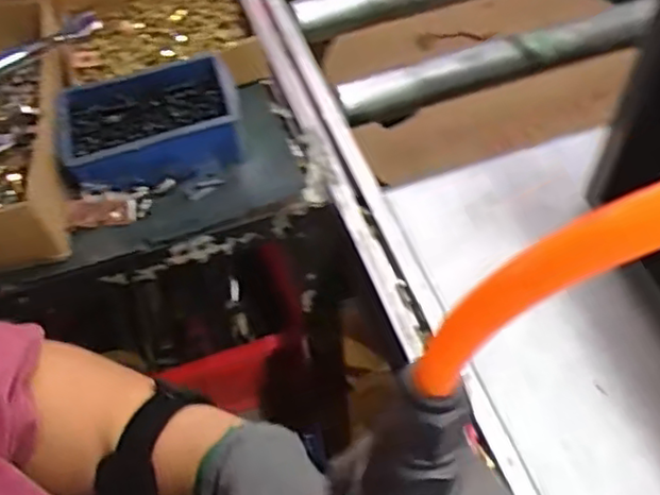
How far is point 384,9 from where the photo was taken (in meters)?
0.793

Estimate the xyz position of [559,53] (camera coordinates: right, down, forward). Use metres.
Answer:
(0.242, -0.205, 0.738)

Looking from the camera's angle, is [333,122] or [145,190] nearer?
[145,190]

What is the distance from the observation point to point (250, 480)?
0.298m

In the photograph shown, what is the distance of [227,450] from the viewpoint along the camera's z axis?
30.4cm

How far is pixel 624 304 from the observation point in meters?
0.507

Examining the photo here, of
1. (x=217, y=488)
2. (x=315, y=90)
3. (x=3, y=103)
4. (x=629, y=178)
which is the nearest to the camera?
(x=217, y=488)

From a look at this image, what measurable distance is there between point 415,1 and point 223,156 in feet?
1.169

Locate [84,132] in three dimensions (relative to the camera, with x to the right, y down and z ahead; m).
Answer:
(-0.200, -0.094, 0.570)

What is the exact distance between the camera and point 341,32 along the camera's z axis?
2.651 feet

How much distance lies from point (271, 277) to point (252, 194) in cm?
35.2

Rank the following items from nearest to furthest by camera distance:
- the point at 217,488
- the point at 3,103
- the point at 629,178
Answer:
the point at 217,488, the point at 629,178, the point at 3,103

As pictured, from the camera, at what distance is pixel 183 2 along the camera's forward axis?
26.10 inches

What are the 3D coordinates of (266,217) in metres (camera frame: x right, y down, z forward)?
(-0.050, -0.024, 0.553)

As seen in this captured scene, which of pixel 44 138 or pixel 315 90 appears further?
pixel 315 90

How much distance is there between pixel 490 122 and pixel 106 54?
443 mm

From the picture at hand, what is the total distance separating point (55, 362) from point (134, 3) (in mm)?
424

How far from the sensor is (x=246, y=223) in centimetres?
55.2

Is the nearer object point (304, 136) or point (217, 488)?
point (217, 488)

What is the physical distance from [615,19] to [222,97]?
42.0cm

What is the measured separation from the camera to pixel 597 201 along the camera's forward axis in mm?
549

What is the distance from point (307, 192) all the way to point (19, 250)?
219mm

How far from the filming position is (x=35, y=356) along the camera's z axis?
0.347 meters
